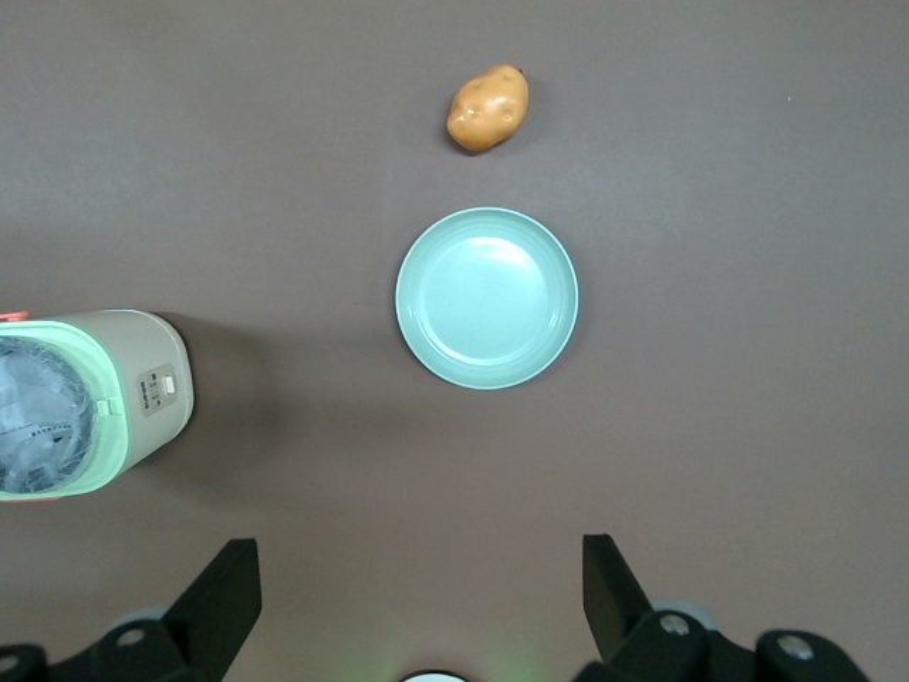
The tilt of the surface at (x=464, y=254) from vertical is 88°.
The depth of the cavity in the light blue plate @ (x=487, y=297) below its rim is 13 millimetres.
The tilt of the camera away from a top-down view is 9°.
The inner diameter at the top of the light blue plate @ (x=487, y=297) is 184 millimetres.
